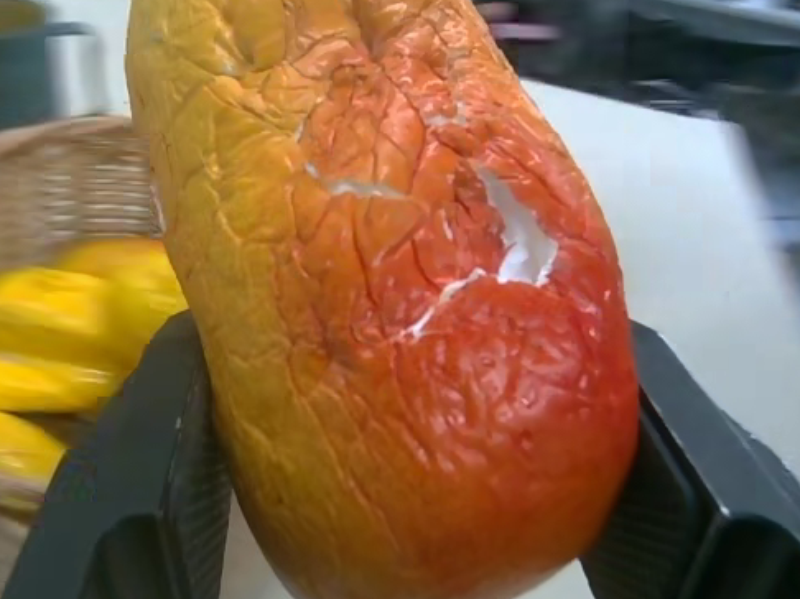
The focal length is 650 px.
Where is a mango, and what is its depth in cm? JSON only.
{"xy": [374, 249], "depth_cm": 6.2}
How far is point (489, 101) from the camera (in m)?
0.072
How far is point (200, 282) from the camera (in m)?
0.071
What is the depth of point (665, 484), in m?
0.060
